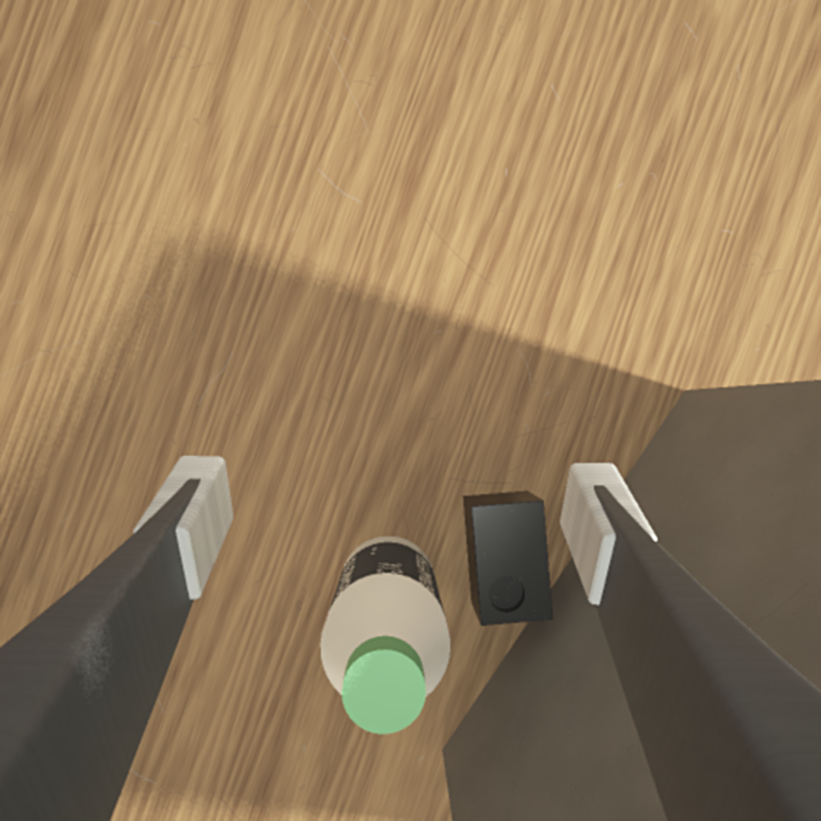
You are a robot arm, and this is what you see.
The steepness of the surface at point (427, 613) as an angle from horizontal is 61°.
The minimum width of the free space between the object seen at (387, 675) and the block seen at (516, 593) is 20mm.
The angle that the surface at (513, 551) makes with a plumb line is 90°.
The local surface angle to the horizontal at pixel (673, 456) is 90°.
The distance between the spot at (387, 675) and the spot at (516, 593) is 119mm.
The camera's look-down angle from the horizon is 88°.
